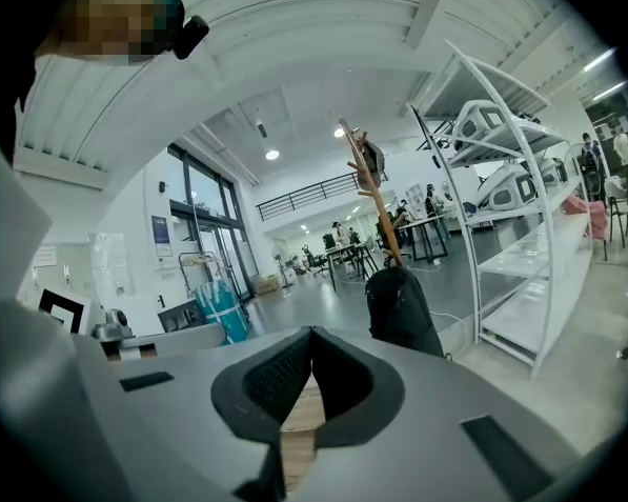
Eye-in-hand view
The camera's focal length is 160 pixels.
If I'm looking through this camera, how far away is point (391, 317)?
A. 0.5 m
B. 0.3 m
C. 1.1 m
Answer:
A. 0.5 m
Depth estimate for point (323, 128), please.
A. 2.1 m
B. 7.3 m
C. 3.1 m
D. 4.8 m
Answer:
D. 4.8 m
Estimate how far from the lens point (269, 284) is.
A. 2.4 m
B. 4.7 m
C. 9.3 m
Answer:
B. 4.7 m
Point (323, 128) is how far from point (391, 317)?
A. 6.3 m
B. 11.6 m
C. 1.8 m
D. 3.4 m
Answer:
A. 6.3 m
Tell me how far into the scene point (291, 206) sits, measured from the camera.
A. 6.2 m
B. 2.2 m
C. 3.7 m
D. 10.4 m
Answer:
A. 6.2 m
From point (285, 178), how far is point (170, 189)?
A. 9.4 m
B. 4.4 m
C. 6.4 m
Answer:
B. 4.4 m
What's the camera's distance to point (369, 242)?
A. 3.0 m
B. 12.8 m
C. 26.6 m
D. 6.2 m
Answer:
A. 3.0 m
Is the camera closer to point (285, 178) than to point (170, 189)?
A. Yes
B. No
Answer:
B. No
